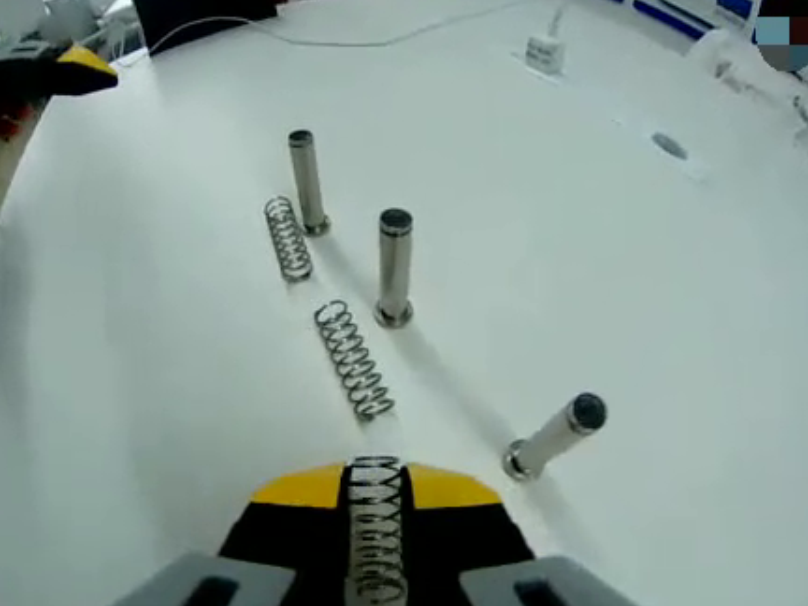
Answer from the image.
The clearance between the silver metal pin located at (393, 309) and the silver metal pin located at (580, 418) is 7.0 cm.
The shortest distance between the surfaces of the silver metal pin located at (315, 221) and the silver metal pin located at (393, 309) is 5.7 cm.
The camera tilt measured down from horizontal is 55°.
